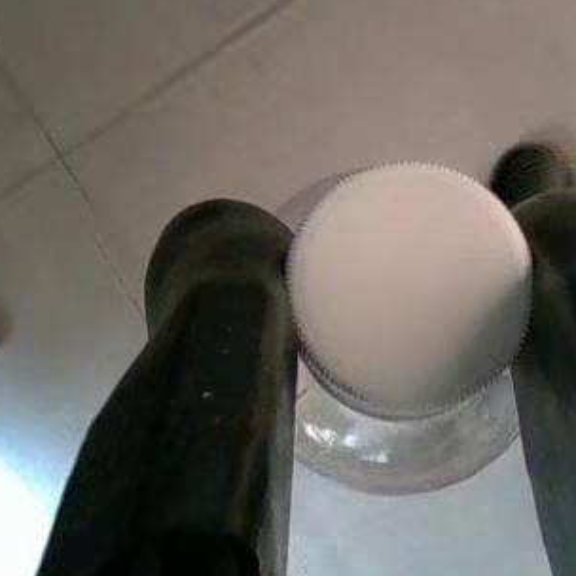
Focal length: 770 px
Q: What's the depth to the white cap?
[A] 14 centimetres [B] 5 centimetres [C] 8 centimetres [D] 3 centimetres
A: [C] 8 centimetres
